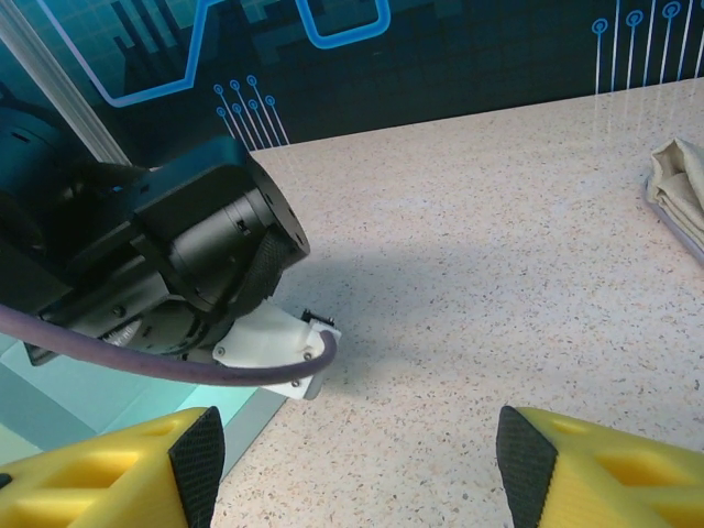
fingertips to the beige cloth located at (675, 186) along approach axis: 28.9 cm.
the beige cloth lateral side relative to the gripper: Right.
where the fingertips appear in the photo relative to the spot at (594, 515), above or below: Above.
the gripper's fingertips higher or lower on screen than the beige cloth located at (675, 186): Lower.
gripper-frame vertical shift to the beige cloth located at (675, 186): Down 2.6 cm.
